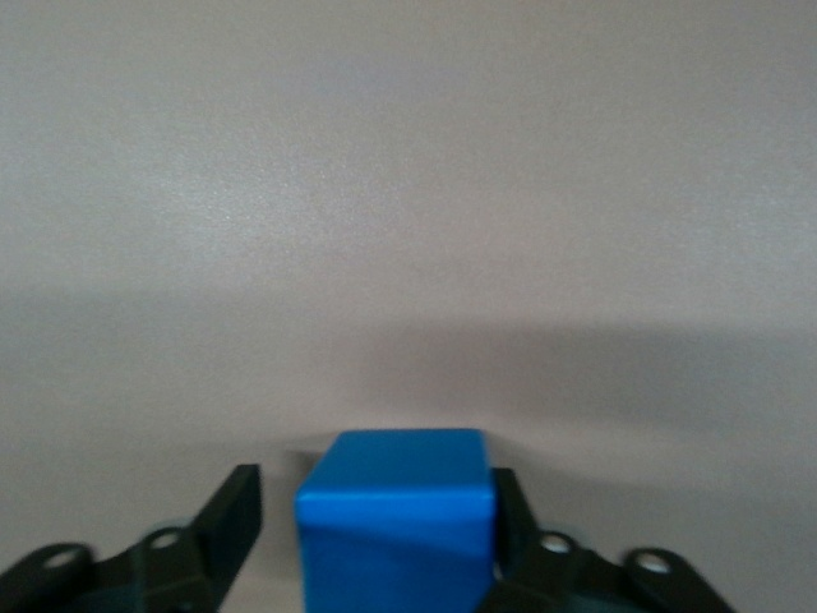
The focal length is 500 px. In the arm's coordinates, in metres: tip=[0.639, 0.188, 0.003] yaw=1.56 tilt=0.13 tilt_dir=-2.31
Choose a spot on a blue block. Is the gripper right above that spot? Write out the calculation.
Blue block: at (397, 519)
Spot straight below the gripper: (379, 488)
Gap right in the picture ≈ 0.011 m
Gap up in the picture ≈ 0.009 m, ignoring height (the point only appears below the landing spot because of the viewpoint)
Picture right, in the arm's axes = (cos(yaw), sin(yaw)) = (cos(1.56), sin(1.56)) = (0.011, 1.000)
Picture up, in the arm's axes = (-sin(yaw), cos(yaw)) = (-1.000, 0.011)
Move = gap right × picture right + gap up × picture up = 0.011 × (0.011, 1.000) + 0.009 × (-1.000, 0.011) = (-0.009, 0.011) m
Goal = tip + move = (0.639, 0.188) + (-0.009, 0.011) = (0.630, 0.199) m
Distance to move = √((-0.009)² + 0.011²) = 0.014 m
Lined up (within 0.02 m)? 0.014 < 0.02, so yes
